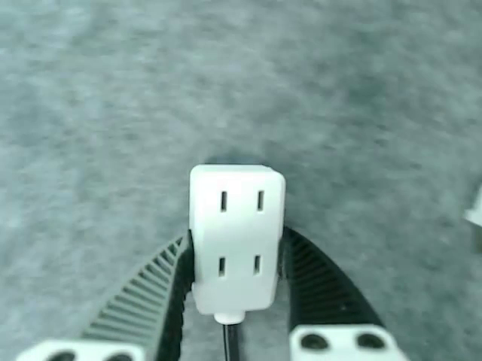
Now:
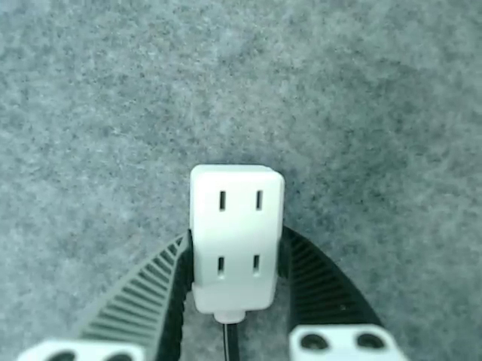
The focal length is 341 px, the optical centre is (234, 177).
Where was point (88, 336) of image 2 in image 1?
on the gripper
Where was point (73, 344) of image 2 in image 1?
on the gripper
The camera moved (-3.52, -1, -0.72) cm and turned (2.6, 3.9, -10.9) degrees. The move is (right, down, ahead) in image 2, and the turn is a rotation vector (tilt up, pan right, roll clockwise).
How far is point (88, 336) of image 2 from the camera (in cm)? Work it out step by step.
Match in image 1: it moves with the camera, so can't triangulate
Depth by eye: about 7.8 cm
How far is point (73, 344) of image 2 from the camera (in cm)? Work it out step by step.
Match in image 1: it moves with the camera, so can't triangulate
Depth by eye: about 7.5 cm
